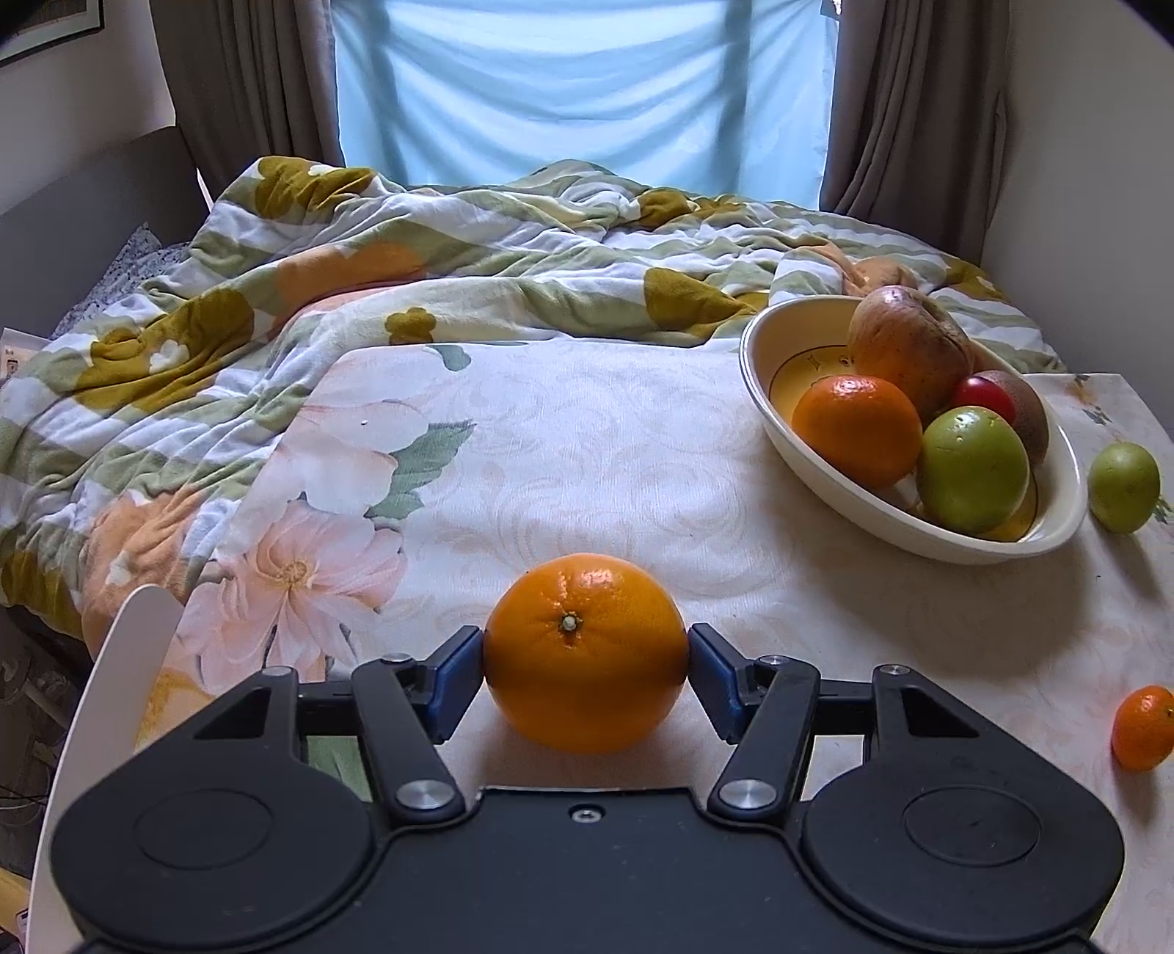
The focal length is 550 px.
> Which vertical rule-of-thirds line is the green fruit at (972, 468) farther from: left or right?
left
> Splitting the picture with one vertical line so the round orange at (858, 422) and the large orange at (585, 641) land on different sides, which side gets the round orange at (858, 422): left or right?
right
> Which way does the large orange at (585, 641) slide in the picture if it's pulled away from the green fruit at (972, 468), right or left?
left
